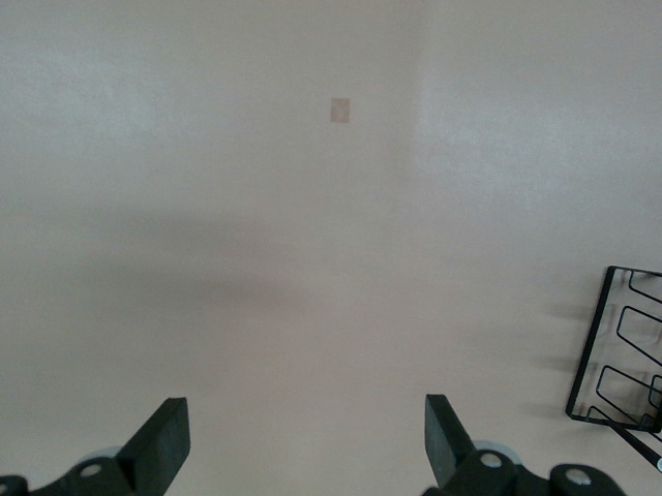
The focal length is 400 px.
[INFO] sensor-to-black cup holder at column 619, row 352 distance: 559 millimetres
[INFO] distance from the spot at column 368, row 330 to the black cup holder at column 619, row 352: 354 millimetres
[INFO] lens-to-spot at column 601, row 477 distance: 93 millimetres
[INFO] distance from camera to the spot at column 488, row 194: 523 millimetres
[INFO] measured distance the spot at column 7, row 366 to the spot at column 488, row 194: 726 millimetres
